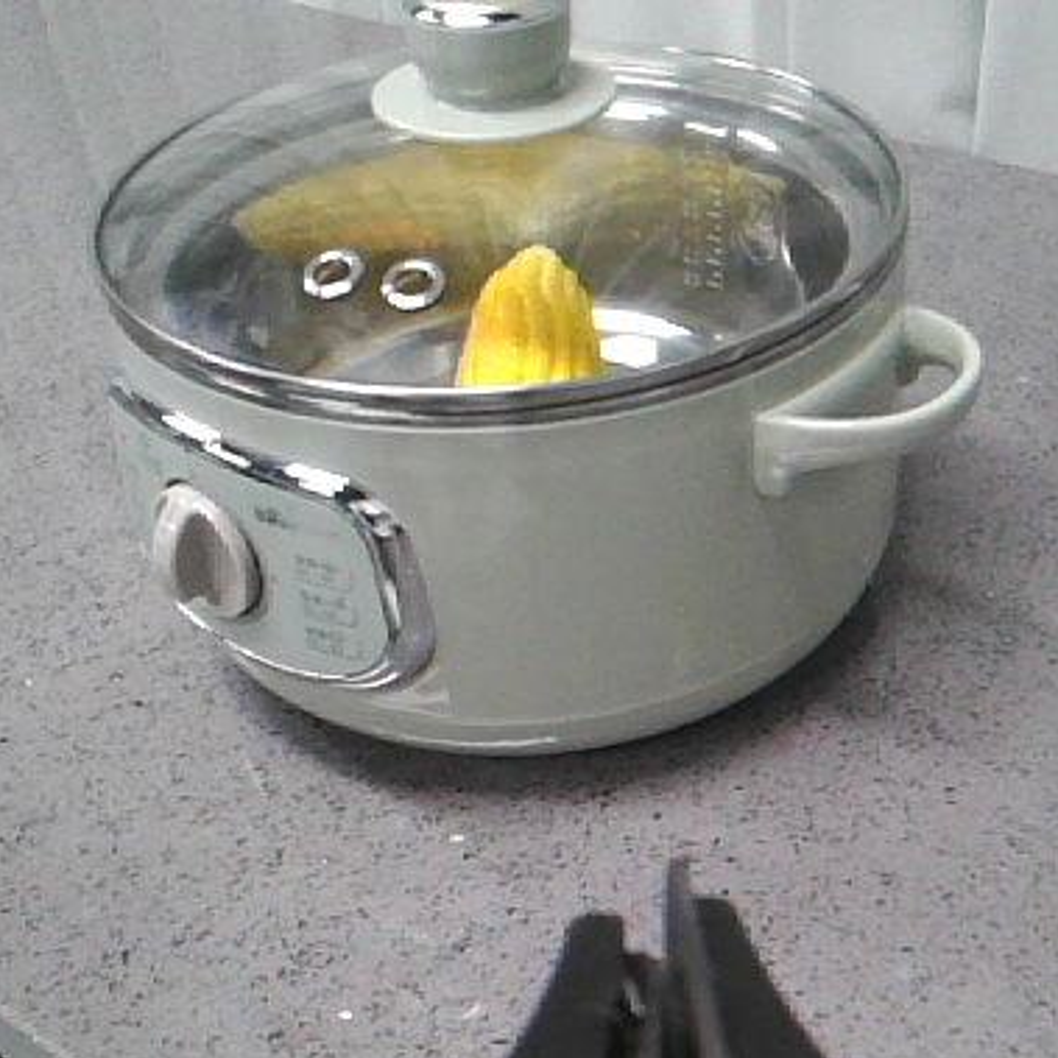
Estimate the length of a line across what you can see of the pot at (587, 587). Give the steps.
Real span ≈ 23.6 cm
Edges: (150, 569), (906, 190)
Apparent span = √((906 − 150)² + (569 − 190)²) = 846 px
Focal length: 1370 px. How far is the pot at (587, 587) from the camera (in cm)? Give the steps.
Depth = focal length × real span / apparent span = 1370 × 23.6 / 846 = 38.2 cm
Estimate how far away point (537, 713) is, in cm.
38.5
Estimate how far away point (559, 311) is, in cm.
43.3
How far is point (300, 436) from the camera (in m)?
0.336
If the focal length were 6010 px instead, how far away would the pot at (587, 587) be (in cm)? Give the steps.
Depth = focal length × real span / apparent span = 6010 × 23.6 / 846 = 167.7 cm
